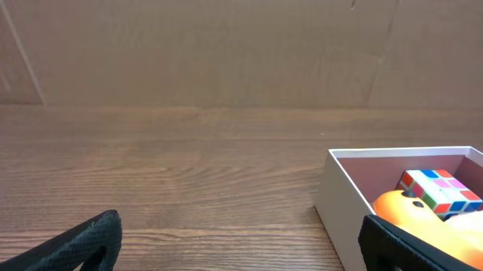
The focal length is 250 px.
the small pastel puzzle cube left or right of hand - Right.
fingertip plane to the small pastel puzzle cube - 14.1 centimeters.
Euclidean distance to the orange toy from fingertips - 22.5 centimeters.
